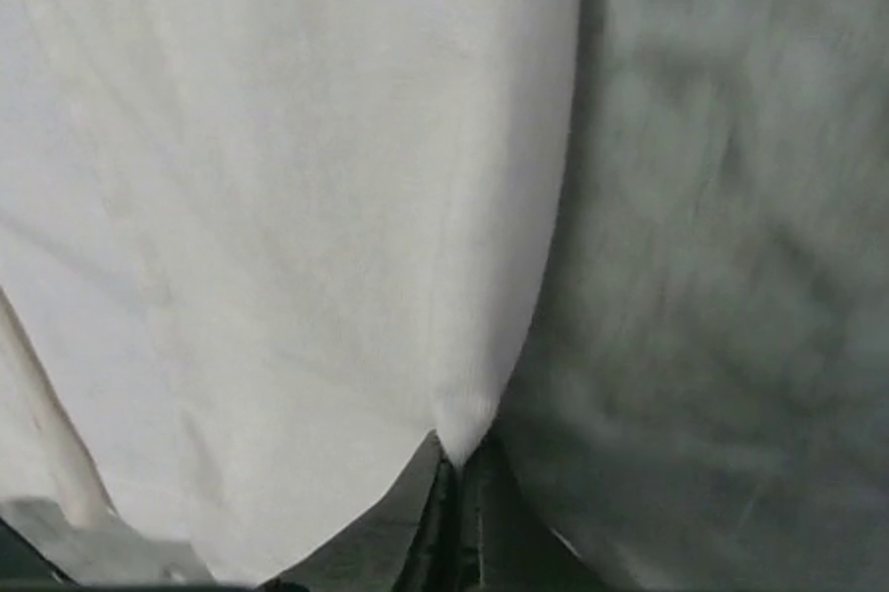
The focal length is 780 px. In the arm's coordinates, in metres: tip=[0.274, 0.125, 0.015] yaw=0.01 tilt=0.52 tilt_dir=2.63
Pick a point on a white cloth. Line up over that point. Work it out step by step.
White cloth: pixel (241, 126)
Going straight down, the gripper lands at: (472, 438)
Offset right in the picture ~ -0.044 m
Offset up in the picture ~ 0.054 m
Picture right, in the arm's axes = (cos(yaw), sin(yaw)) = (cos(0.01), sin(0.01)) = (1.000, 0.010)
Picture up, in the arm's axes = (-sin(yaw), cos(yaw)) = (-0.010, 1.000)
Move = offset right * picture right + offset up * picture up = -0.044 * (1.000, 0.010) + 0.054 * (-0.010, 1.000) = (-0.045, 0.054) m
Goal = tip + move = (0.274, 0.125) + (-0.045, 0.054) = (0.229, 0.179) m
Length of the move = sqrt((-0.045)**2 + 0.054**2) = 0.070 m
Lined up before moving (within 0.02 m)? 0.070 >= 0.02, so no
